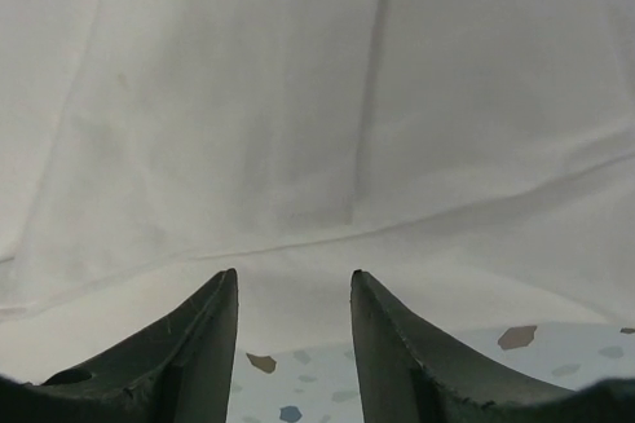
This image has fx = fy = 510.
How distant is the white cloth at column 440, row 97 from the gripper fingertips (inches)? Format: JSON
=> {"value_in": 2.8}
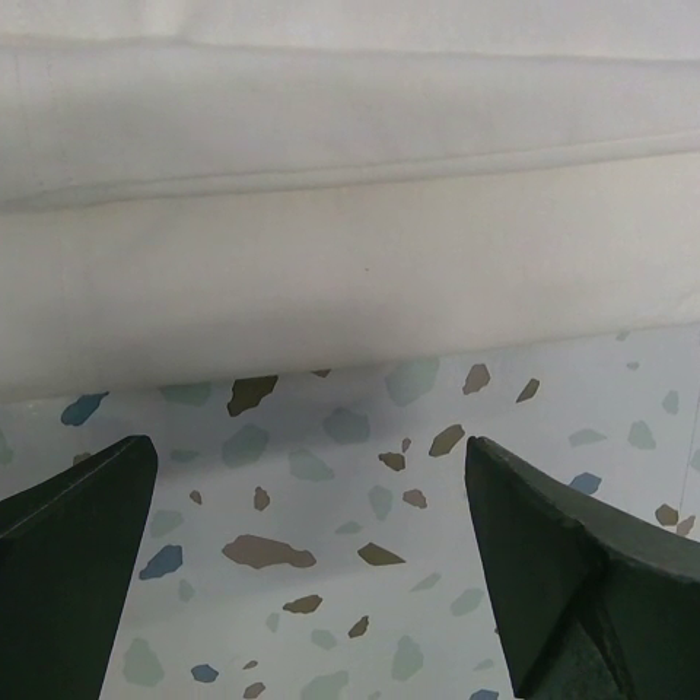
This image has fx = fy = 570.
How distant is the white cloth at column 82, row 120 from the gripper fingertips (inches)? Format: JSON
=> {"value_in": 3.8}
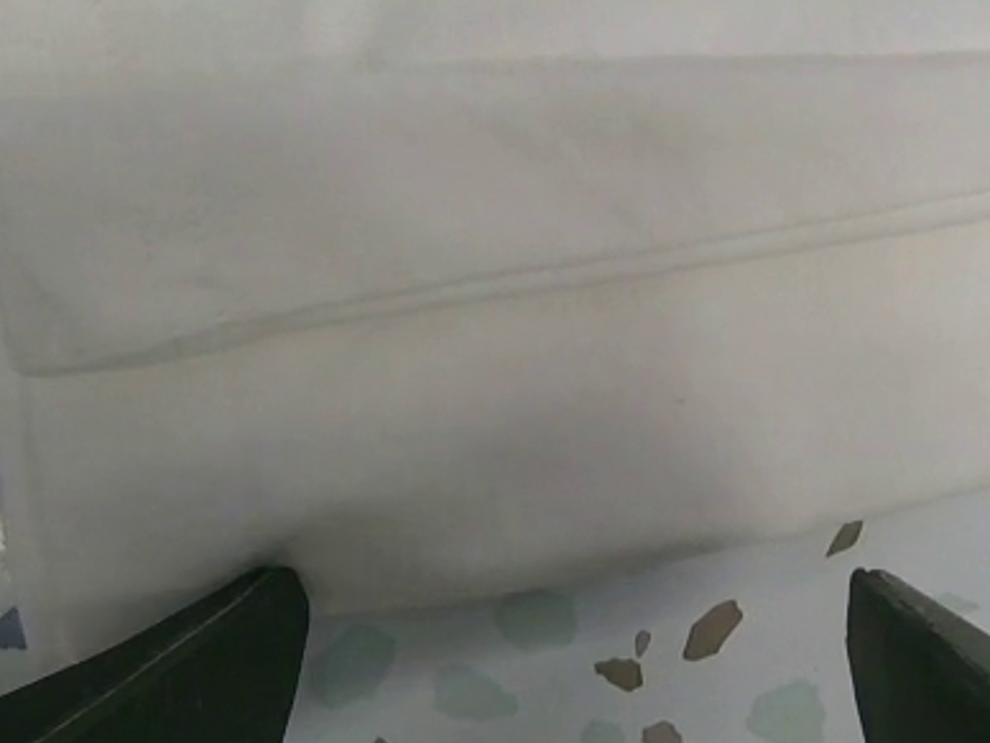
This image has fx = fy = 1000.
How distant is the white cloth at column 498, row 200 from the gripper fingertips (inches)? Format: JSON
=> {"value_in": 2.4}
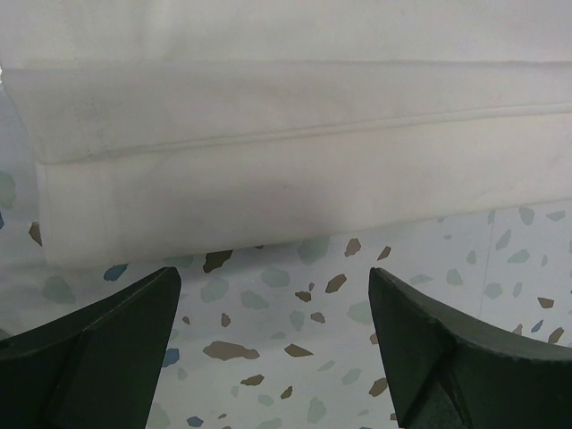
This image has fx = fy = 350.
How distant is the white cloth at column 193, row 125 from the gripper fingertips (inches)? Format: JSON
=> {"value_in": 2.9}
